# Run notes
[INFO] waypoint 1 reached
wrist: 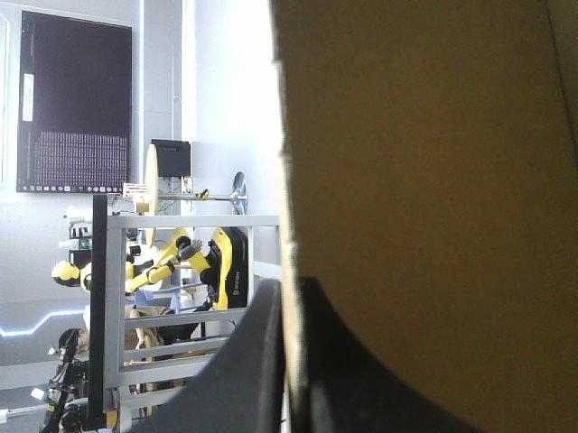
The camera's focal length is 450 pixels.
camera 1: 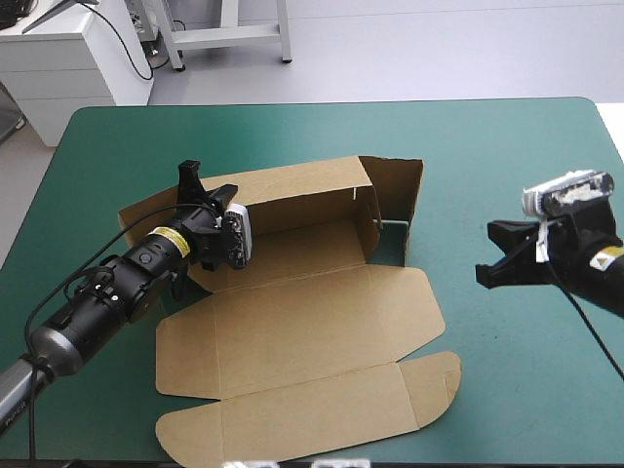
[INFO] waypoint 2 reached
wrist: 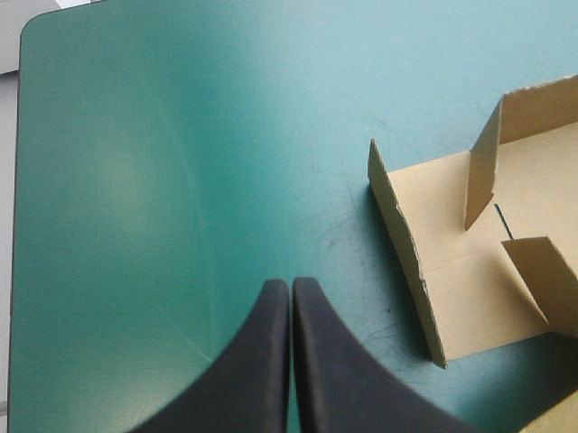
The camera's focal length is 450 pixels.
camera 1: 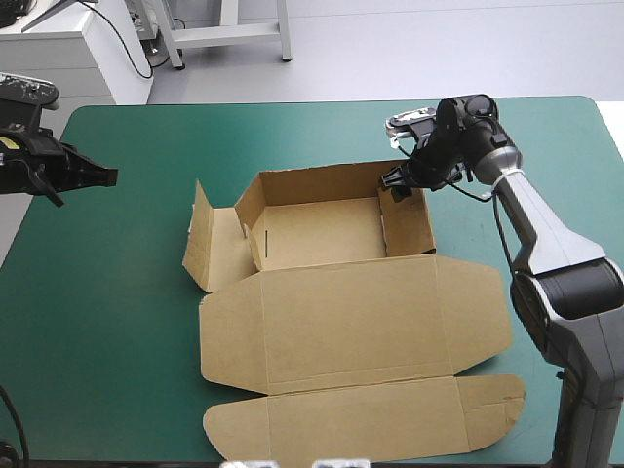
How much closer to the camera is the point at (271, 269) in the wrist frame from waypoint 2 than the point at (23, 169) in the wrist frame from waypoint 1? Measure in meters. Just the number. 3.80
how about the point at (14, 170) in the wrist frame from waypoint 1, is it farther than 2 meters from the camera yep
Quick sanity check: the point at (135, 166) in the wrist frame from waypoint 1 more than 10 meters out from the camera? nope
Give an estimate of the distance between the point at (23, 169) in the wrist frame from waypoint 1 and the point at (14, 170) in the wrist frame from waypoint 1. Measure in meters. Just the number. 0.07
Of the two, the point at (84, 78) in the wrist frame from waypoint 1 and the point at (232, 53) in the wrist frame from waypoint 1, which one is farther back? point at (84, 78) in the wrist frame from waypoint 1
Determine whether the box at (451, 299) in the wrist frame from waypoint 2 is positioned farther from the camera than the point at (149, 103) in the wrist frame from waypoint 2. nope
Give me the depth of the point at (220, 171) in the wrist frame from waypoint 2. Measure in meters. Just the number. 0.46
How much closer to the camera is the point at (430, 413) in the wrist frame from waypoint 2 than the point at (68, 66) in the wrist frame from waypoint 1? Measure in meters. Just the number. 4.31
